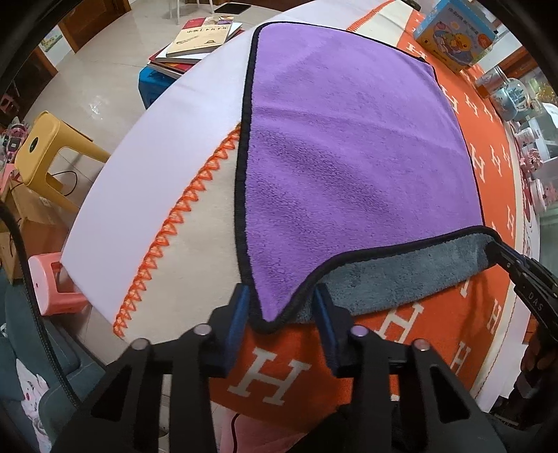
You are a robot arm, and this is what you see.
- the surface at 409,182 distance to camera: 162 millimetres.
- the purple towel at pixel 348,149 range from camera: 155 millimetres.
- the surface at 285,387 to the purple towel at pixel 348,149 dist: 192 millimetres.
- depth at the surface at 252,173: 141 millimetres.
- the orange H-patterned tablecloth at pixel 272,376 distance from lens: 134 millimetres.
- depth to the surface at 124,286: 125 millimetres.
